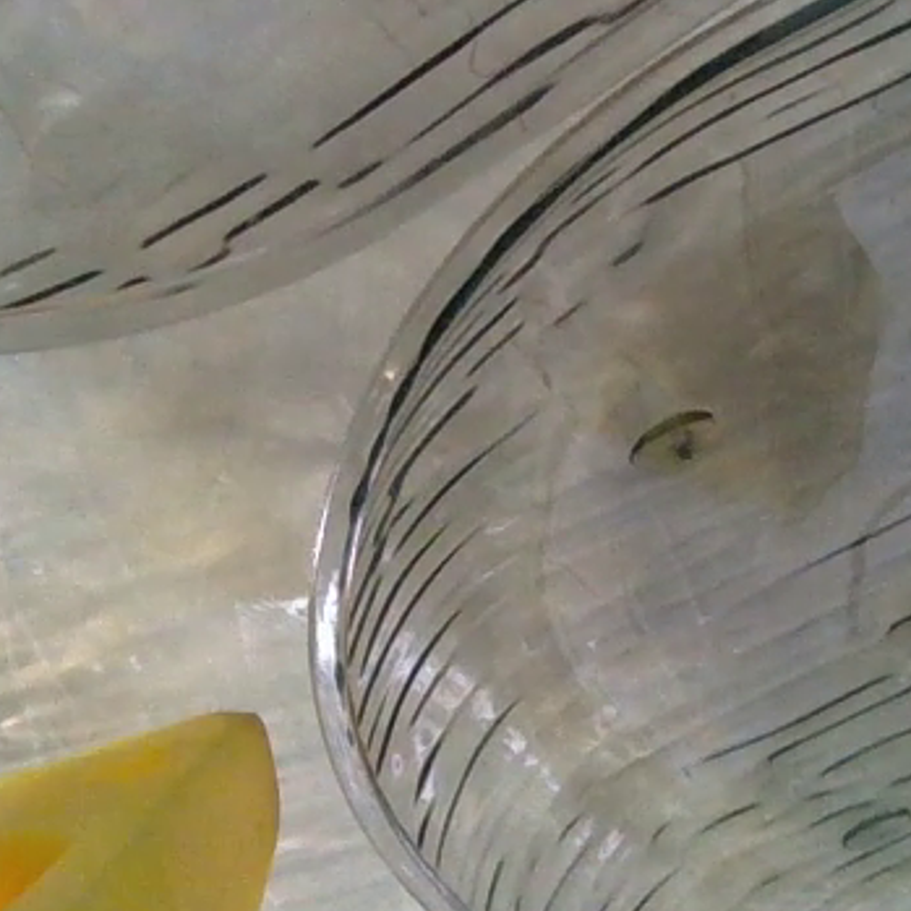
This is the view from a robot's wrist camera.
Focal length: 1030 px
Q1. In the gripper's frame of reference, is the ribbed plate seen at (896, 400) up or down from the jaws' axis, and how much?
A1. 24 mm up

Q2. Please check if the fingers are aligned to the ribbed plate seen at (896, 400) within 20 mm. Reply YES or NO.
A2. NO

